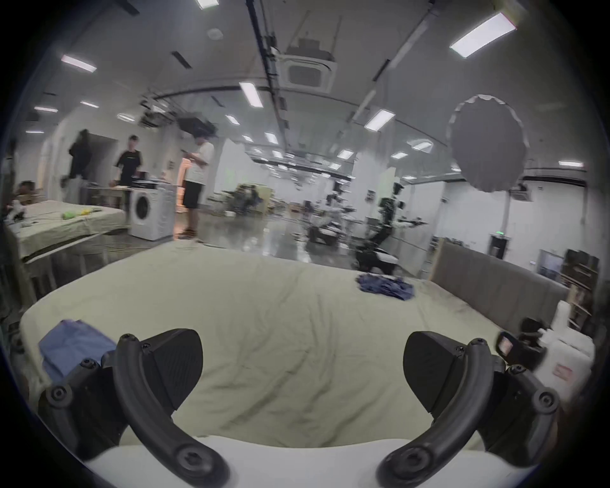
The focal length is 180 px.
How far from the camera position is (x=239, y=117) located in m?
6.186

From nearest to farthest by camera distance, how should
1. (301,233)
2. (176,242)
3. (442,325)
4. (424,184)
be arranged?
(442,325) < (176,242) < (424,184) < (301,233)

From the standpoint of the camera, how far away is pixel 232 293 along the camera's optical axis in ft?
1.959

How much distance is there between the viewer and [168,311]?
0.394 m

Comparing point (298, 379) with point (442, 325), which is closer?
point (298, 379)

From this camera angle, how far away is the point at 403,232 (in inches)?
138.79

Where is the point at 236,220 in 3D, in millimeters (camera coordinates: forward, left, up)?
(5678, 2289, 831)

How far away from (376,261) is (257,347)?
2609 mm

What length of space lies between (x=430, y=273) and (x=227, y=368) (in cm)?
158.2

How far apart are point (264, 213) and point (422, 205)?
19.615 feet

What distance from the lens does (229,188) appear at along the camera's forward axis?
692.4 centimetres

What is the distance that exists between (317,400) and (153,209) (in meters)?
2.818

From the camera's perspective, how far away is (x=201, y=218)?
187.85 inches

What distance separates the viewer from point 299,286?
78.5 cm

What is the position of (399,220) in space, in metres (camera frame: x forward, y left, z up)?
(2.622, -1.502, 0.385)

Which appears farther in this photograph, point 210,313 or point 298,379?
point 210,313

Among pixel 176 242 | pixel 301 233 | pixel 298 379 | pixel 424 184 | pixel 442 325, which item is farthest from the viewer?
pixel 301 233

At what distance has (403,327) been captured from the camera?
1.889 feet

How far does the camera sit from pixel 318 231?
4.307m

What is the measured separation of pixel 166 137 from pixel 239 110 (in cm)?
327.1

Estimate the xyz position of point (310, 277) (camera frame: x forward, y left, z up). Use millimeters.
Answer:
(927, -29, -167)

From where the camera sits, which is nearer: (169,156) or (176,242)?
(176,242)

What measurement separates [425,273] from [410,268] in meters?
0.326
